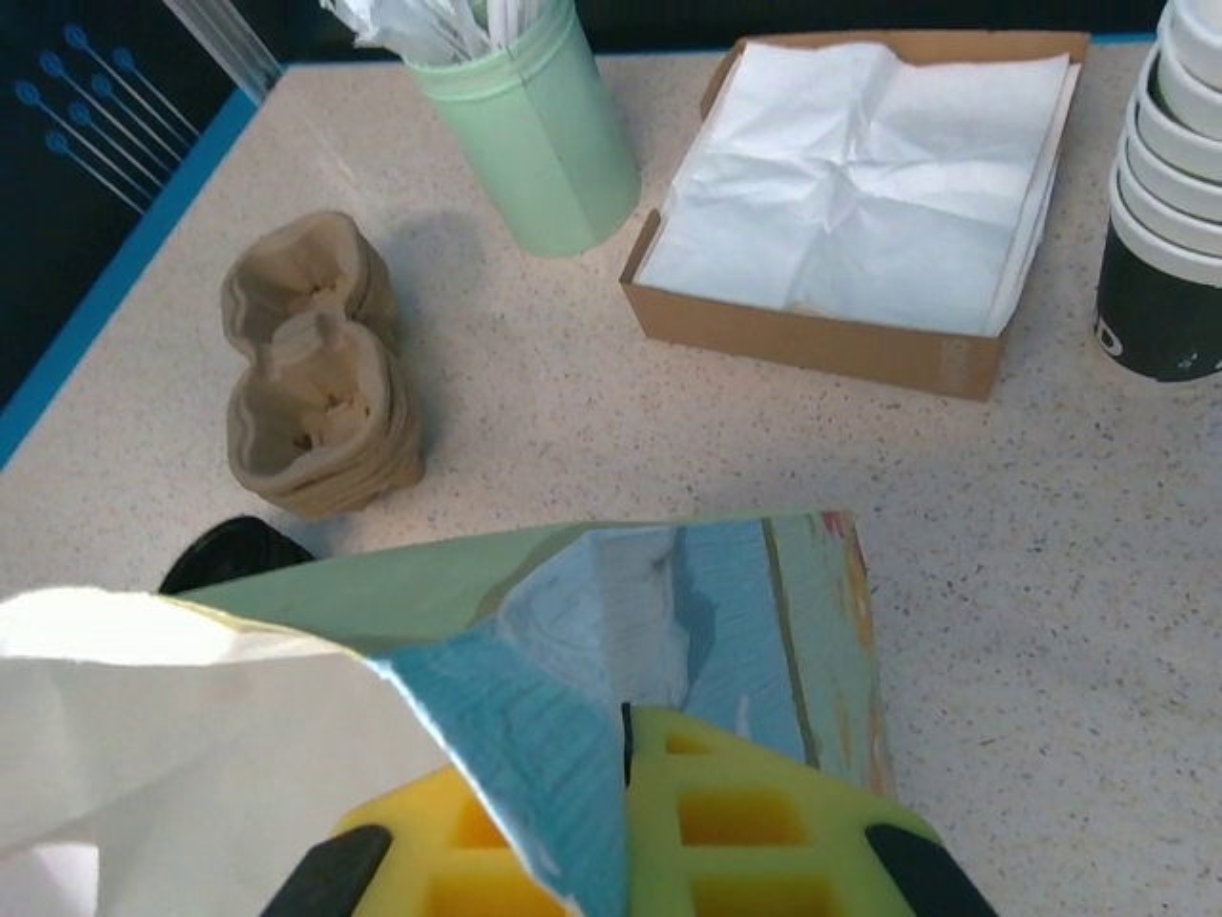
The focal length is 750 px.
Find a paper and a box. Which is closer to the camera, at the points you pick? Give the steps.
Paper: at (854, 182), depth ≈ 42.9 cm
Box: at (944, 363), depth ≈ 37.6 cm
Comparison: 37.6 < 42.9
Closer: box
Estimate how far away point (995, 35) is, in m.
0.43
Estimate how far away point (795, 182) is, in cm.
44.3
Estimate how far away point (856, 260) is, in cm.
40.3
